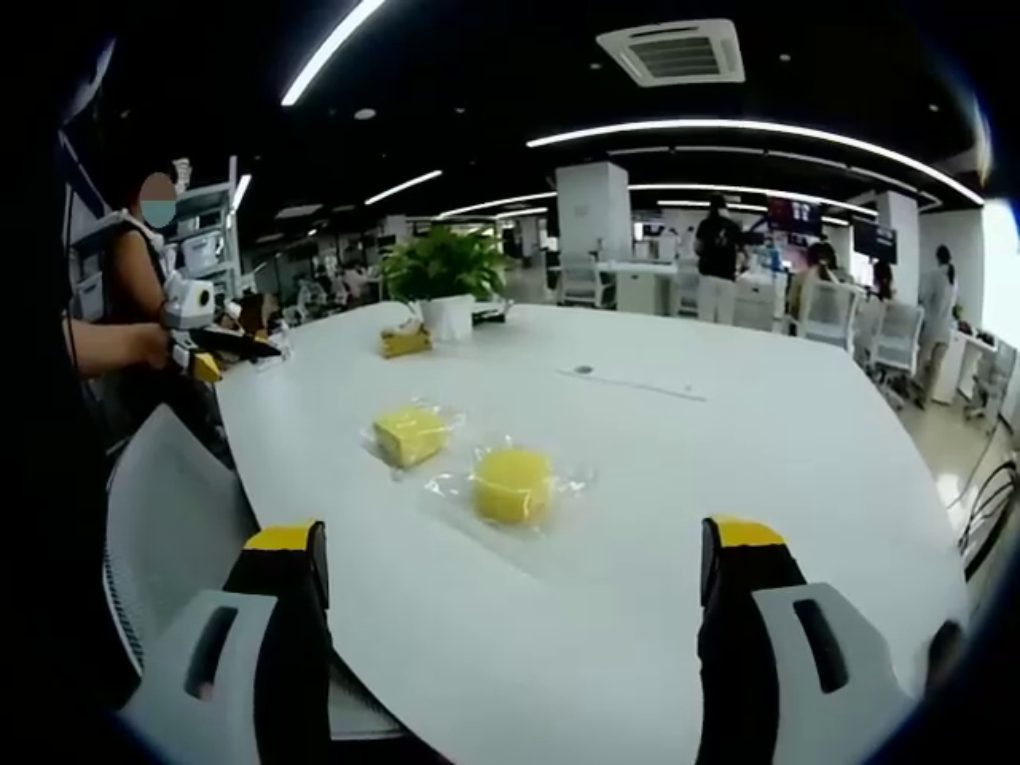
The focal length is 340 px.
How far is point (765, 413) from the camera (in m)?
0.424
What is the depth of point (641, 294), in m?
3.056
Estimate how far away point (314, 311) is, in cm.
497.0
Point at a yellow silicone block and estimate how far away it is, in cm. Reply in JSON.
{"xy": [512, 477], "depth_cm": 31.1}
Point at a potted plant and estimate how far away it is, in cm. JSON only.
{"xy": [443, 270], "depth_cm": 82.9}
